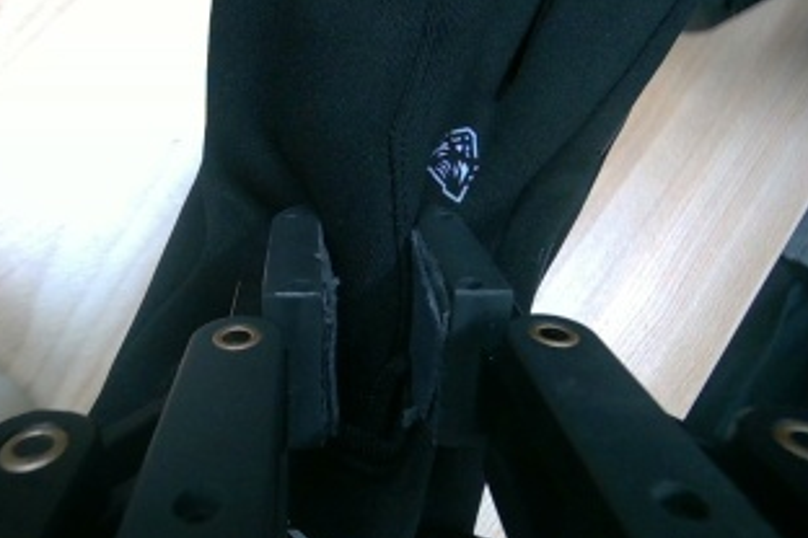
Q: Determine the length of the small white logo at pixel (451, 166).
A: My estimate is 1.4 cm.
